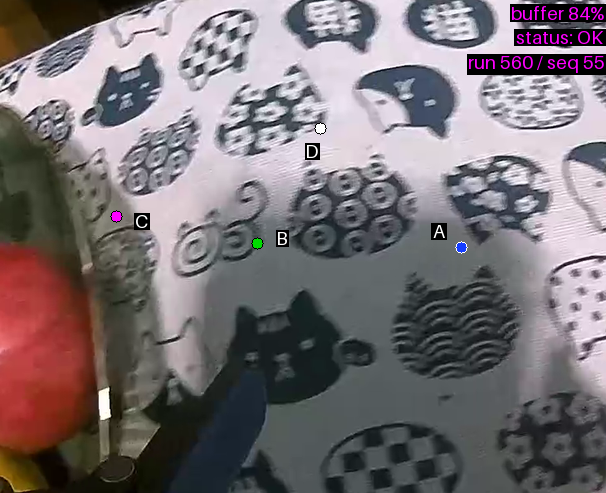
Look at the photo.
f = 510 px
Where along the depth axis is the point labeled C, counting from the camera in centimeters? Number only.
20.3
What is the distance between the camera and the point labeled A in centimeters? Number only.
15.8
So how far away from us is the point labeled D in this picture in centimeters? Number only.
17.6
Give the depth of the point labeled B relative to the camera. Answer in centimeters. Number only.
17.1
